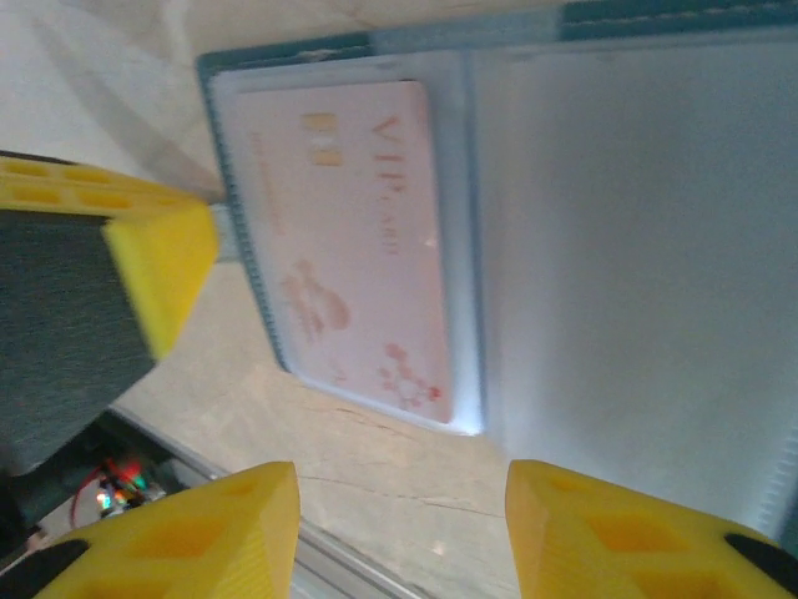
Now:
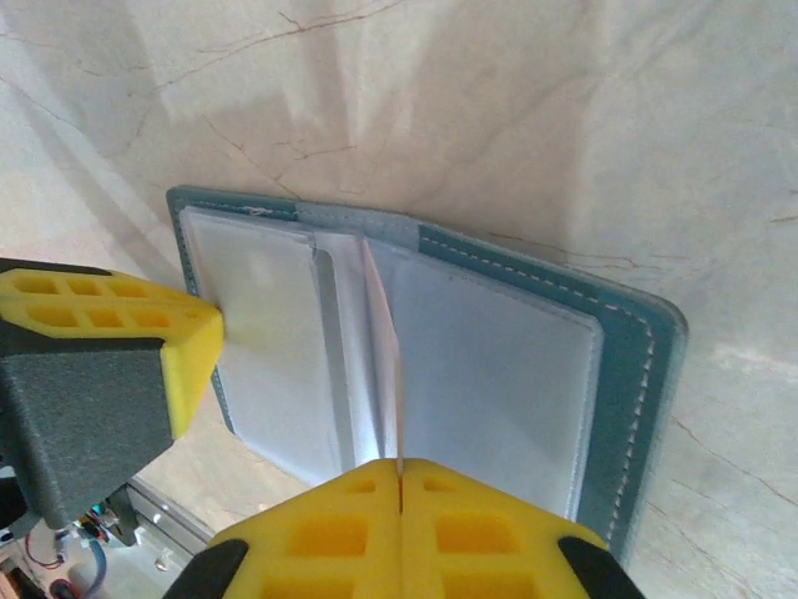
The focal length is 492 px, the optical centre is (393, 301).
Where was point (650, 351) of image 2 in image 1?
out of view
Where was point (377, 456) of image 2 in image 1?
[494, 373]
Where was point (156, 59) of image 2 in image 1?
out of view
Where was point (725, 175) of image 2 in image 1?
out of view
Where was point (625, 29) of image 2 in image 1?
out of view
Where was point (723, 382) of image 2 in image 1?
out of view
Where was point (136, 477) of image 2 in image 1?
[180, 448]
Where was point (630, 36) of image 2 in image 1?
out of view
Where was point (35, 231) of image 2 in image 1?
hidden
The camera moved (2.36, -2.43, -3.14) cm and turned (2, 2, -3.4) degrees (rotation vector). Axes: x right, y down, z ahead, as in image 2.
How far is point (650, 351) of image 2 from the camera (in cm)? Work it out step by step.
Same point in image 1: out of view, so can't triangulate
Estimated depth ≈ 9.4 cm
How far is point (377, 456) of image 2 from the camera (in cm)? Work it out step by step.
Same point in image 1: (494, 373)
Lens distortion: small
With the camera's turn undone = (494, 373) rotated by (-2, -2, 3.4) degrees = (472, 395)
Parallax in x = 472 - 377 = 95 px
Pixels from centre = 472 - 393 = 79 px
Depth = (focal length · move right - pixels from centre · move ahead) / parallax = (492 · 2.36 - 79 · (-3.14)) / 95 = (1161.12 - (-248.06)) / 95 = 1409.18 / 95 = 14.8 cm
